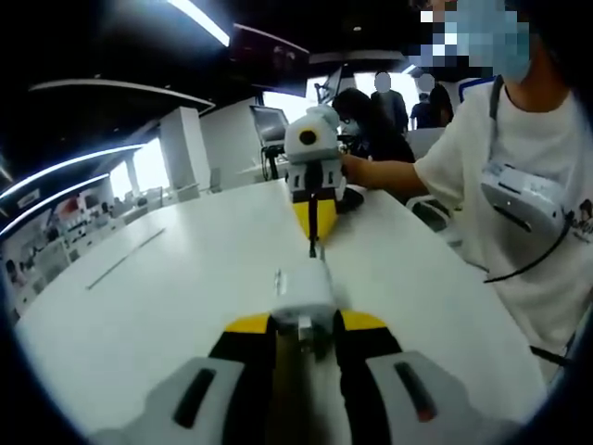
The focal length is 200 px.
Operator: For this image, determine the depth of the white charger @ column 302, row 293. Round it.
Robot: 4 inches
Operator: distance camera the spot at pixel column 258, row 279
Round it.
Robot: 7 inches
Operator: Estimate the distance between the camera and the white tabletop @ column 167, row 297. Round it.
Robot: 7 inches
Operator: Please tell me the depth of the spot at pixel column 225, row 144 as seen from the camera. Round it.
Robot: 182 inches
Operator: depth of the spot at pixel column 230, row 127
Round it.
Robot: 176 inches
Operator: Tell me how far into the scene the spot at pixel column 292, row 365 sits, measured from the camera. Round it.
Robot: 4 inches
